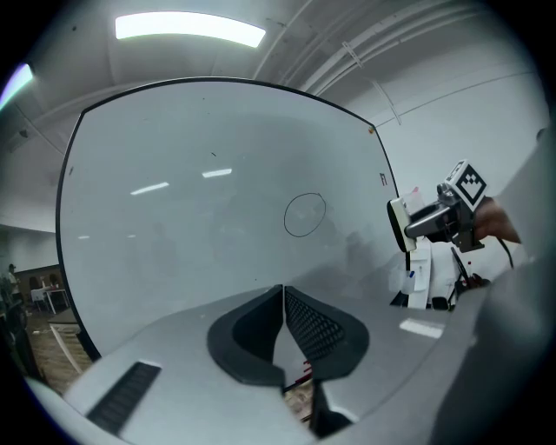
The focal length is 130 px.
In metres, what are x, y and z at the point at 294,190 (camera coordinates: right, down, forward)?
(0.036, -0.068, 0.287)

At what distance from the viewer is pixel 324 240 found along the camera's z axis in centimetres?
30.5

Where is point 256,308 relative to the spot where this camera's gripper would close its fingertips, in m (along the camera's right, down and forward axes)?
(-0.022, 0.002, -0.036)

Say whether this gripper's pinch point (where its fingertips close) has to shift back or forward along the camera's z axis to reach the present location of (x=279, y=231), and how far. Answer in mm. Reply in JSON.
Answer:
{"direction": "forward", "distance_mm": 152}

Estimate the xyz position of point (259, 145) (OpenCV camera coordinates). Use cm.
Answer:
(-4.3, -16.7, 26.4)

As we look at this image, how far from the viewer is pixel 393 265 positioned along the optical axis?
45.8cm

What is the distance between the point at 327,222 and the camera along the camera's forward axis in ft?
1.036

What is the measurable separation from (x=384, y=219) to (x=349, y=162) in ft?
0.892

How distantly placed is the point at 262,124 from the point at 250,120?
31mm

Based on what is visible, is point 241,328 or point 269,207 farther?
point 269,207

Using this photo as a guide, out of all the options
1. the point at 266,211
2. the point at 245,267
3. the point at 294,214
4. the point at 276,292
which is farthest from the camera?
the point at 294,214

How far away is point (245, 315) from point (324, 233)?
277 millimetres

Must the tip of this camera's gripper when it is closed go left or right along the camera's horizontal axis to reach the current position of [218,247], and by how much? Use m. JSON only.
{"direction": "left", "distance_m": 0.113}

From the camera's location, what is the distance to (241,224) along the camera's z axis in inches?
9.23

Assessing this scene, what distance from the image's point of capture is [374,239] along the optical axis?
39.9cm

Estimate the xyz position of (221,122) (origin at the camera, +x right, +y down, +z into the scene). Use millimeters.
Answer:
(-124, -216, 235)

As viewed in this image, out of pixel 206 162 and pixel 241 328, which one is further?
pixel 206 162

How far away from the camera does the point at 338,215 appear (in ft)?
1.093

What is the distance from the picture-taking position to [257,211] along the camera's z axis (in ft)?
0.816

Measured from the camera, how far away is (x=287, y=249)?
0.870ft

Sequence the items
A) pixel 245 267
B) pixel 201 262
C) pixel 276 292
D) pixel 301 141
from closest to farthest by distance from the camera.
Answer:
pixel 276 292, pixel 201 262, pixel 245 267, pixel 301 141

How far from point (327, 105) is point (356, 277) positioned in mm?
623

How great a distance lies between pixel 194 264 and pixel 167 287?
0.066 meters

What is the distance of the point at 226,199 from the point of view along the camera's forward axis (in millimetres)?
228

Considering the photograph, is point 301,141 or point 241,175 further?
point 301,141

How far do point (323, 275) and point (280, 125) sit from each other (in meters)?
0.390

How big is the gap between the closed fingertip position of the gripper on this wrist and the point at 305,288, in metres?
0.196
